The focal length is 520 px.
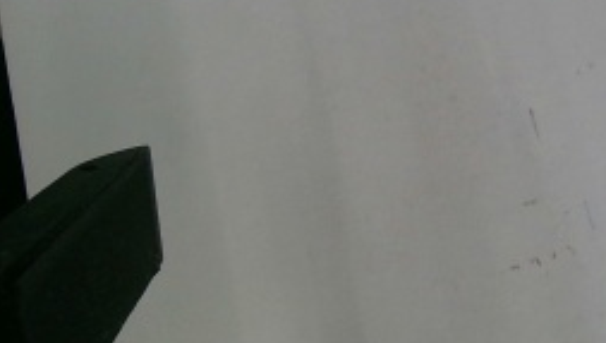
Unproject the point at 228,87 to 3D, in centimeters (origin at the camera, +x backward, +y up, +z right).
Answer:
(-25.1, 4.0, -3.5)

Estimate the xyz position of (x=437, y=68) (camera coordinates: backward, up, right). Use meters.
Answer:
(-0.252, 0.051, 0.067)

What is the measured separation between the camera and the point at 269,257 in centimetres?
24.2

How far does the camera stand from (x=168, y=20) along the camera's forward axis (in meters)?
0.254

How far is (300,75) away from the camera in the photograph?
252 mm

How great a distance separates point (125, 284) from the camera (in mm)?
89

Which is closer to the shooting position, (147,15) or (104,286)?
(104,286)

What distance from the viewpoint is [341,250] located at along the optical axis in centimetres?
24.3

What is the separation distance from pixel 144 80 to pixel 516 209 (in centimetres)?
18.8

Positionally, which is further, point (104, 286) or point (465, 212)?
point (465, 212)

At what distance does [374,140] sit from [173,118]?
95mm

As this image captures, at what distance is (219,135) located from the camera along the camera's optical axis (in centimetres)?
24.8

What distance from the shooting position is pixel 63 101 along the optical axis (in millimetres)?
249

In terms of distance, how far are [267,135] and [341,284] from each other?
7.7cm

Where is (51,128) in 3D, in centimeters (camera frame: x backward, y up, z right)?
(-24.8, 2.0, -11.4)

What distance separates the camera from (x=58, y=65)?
0.251 meters

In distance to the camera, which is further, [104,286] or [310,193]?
[310,193]

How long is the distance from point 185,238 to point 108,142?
0.057m

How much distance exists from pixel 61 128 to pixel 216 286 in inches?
4.00

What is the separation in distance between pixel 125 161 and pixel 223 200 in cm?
15.5

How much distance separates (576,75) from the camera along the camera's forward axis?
9.95 inches
